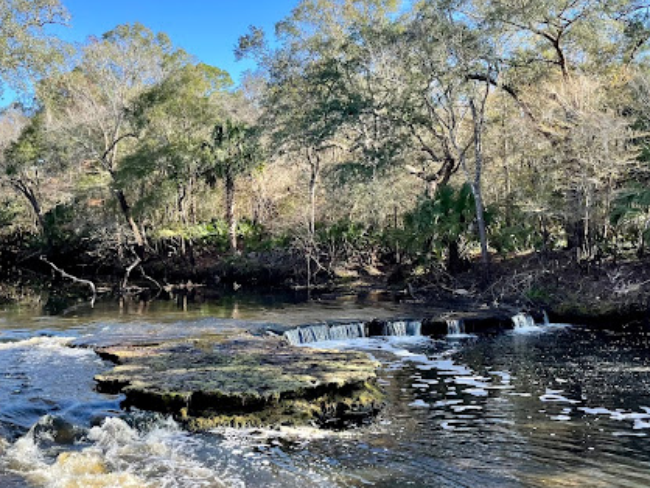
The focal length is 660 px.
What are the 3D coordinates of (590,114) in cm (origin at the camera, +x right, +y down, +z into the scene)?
(741, -363, 1898)

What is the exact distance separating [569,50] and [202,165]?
17226 millimetres

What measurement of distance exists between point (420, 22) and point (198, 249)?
1663 cm

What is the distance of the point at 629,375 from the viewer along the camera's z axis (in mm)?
11986

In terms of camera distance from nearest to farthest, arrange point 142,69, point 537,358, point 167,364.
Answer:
1. point 167,364
2. point 537,358
3. point 142,69

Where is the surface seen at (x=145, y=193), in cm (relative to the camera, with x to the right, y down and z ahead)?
(-901, -253, 3282)

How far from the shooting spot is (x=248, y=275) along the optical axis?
31011 millimetres

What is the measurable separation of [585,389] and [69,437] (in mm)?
8059

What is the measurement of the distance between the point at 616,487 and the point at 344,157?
26955 millimetres

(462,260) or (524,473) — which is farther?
(462,260)

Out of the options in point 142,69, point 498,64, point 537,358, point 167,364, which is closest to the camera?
point 167,364

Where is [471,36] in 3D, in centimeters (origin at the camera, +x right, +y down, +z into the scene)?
(489, -693, 2250)

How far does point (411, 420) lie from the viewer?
936 centimetres

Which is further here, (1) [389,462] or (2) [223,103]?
(2) [223,103]

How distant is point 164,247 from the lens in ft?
114

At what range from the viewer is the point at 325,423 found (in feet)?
30.0

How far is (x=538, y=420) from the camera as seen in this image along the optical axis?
9.29 m

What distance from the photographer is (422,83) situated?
24120mm

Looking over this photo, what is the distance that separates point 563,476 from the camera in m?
7.10

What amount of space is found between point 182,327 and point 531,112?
13425 mm

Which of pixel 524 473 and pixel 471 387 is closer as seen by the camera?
pixel 524 473

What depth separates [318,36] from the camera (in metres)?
29.2

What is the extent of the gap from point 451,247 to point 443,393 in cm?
1497
